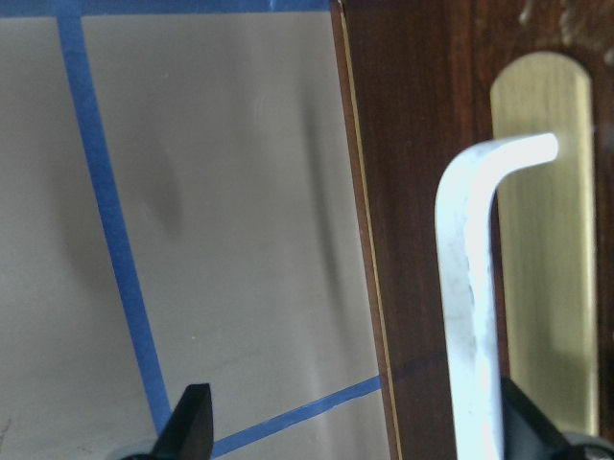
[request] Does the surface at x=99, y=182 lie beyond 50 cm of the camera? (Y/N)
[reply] N.
